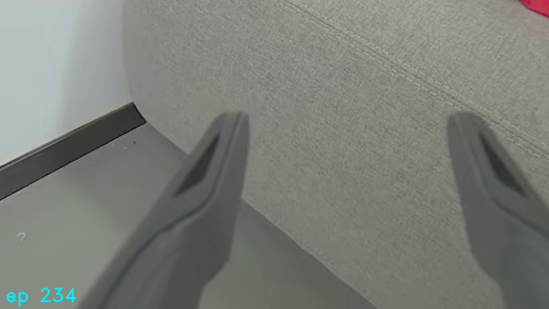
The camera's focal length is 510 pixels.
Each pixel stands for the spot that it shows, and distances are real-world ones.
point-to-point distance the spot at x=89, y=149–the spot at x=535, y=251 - 25.7 inches
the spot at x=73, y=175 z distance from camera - 25.4 inches
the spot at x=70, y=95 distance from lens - 23.6 inches
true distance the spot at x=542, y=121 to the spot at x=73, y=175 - 20.8 inches
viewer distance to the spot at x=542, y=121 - 11.5 inches
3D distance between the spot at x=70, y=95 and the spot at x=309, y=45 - 13.5 inches
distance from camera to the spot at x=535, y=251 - 2.8 inches
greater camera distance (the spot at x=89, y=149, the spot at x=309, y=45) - the spot at x=89, y=149
